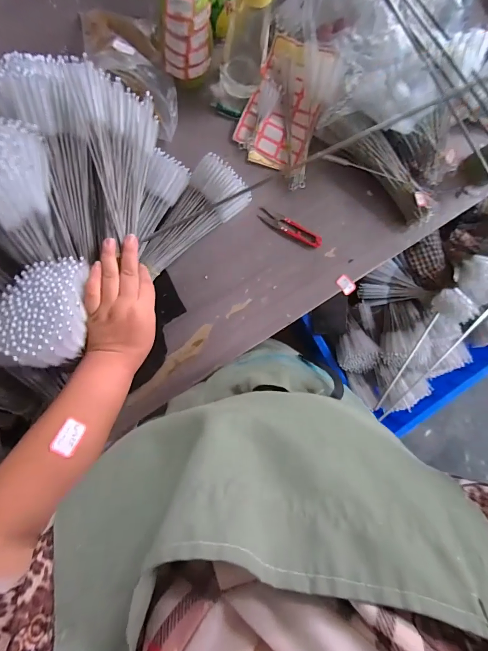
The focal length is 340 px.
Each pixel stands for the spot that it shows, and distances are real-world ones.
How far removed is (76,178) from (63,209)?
0.128ft

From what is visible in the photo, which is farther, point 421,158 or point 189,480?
point 421,158

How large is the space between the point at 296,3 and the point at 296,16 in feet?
0.05

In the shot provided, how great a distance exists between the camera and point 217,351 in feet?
1.96

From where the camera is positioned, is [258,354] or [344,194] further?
[344,194]

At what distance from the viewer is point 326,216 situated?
1.995 feet

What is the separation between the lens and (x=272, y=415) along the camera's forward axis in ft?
0.67

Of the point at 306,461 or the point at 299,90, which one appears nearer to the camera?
the point at 306,461

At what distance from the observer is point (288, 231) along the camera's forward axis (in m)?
0.60

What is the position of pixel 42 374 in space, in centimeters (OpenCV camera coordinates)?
(-25.7, 6.2, 43.6)

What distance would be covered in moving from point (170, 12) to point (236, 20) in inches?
3.78

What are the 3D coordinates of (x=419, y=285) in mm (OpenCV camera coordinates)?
(398, -90, 775)

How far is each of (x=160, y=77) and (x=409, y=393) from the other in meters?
0.75

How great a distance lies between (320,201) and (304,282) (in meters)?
0.14

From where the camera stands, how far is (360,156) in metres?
0.57

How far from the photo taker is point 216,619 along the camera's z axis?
0.485 feet

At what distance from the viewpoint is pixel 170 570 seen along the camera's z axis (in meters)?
0.17

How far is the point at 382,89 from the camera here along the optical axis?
50.1cm

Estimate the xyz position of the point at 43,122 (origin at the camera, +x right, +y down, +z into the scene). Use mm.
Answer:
(-212, -215, 361)

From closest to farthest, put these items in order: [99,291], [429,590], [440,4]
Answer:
[429,590] < [99,291] < [440,4]

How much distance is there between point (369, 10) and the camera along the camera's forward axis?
1.741 feet

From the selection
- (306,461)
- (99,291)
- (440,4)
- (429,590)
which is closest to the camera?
(429,590)

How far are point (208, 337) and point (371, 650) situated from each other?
0.49 meters
